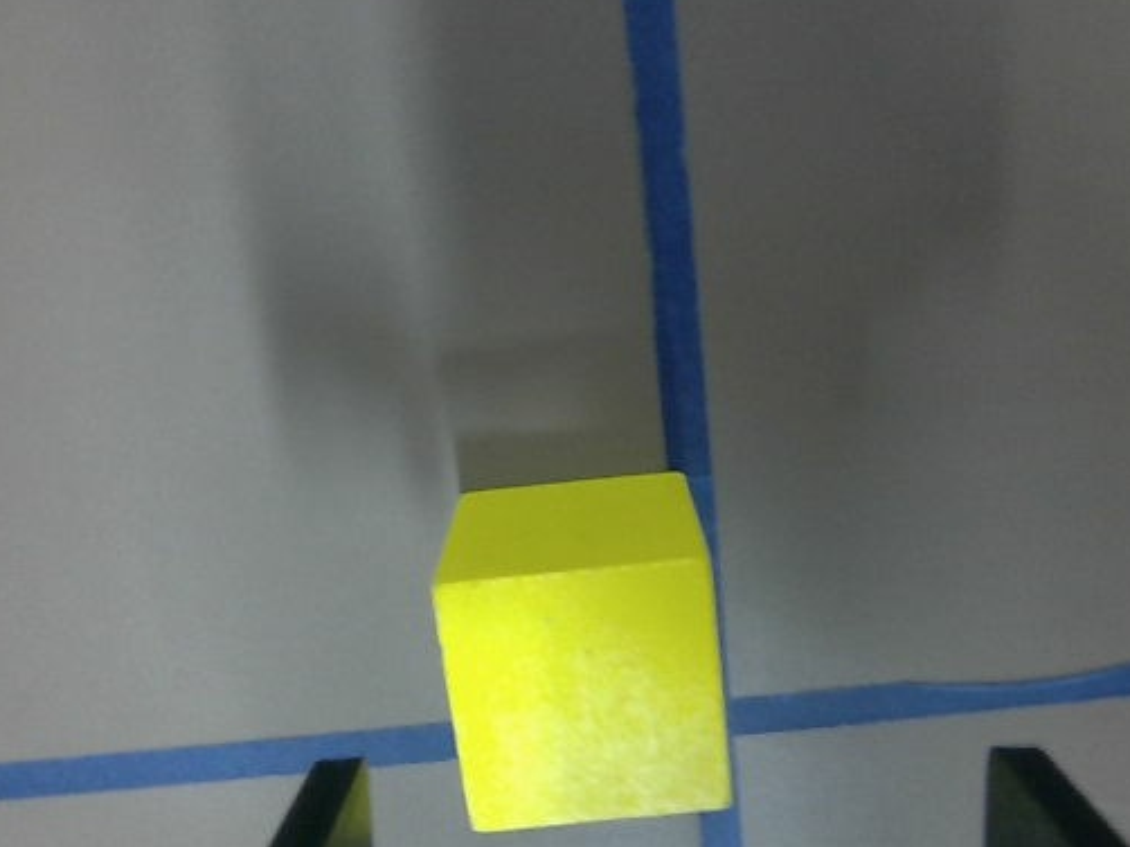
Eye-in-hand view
Teleop here, how wide is the block at (x=572, y=586) so I can set the jaws?
4.8 centimetres
